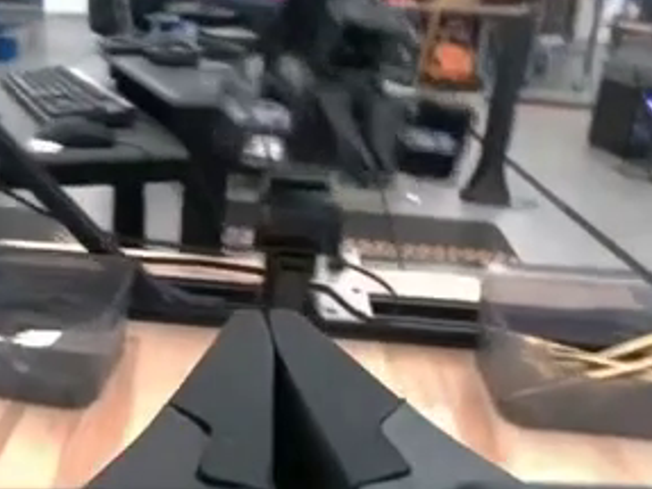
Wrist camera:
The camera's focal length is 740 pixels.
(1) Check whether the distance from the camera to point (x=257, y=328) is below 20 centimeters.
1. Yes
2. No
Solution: 1
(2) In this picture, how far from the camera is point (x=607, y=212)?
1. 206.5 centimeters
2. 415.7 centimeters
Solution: 2
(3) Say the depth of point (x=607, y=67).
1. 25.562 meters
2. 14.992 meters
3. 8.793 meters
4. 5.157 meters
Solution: 4
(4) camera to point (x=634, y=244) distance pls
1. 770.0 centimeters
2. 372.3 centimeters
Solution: 2
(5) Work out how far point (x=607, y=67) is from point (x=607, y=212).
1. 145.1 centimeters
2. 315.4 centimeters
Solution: 1
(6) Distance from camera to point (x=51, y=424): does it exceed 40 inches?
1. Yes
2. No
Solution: 2
